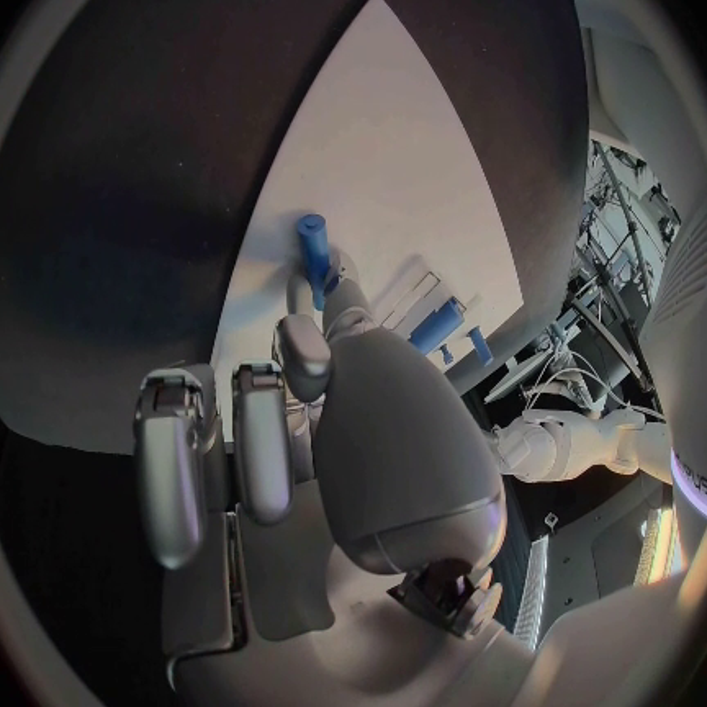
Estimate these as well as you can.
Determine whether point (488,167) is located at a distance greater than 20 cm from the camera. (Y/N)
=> N.
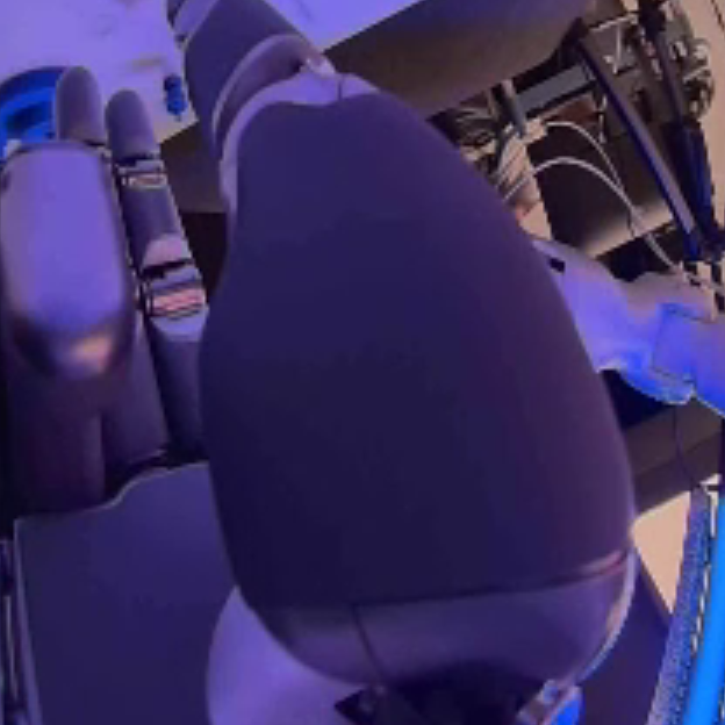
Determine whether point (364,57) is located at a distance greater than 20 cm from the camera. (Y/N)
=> Y.
